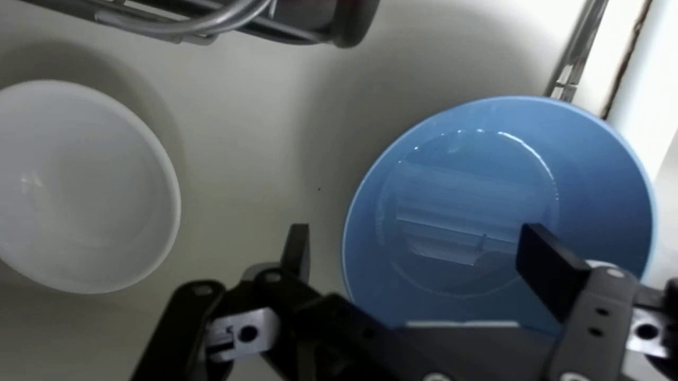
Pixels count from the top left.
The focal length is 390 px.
Report the depth value at the blue bowl at column 461, row 185.
Options: 26.2cm | 132.3cm | 44.9cm | 77.1cm
Answer: 26.2cm
Which one is farther, camera-wise: the spot at pixel column 287, row 264 or the spot at pixel column 29, row 287?
Options: the spot at pixel column 287, row 264 | the spot at pixel column 29, row 287
Answer: the spot at pixel column 29, row 287
From this vantage point, how far off is the white bowl at column 90, row 185?
Options: 85.5cm | 25.8cm | 47.0cm
Answer: 25.8cm
The spot at pixel column 170, row 135 — depth?
Options: 26.0cm | 14.0cm | 89.4cm | 48.2cm
Answer: 26.0cm
